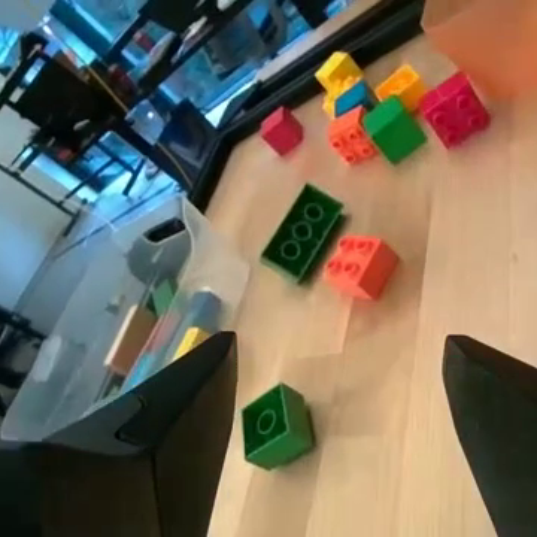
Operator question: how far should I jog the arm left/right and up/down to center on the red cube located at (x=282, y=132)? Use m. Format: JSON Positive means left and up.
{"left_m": 0.014, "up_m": 0.025}

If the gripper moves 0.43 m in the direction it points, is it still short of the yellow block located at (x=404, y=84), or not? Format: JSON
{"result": false}

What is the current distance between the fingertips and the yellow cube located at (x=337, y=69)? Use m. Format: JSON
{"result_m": 0.394}

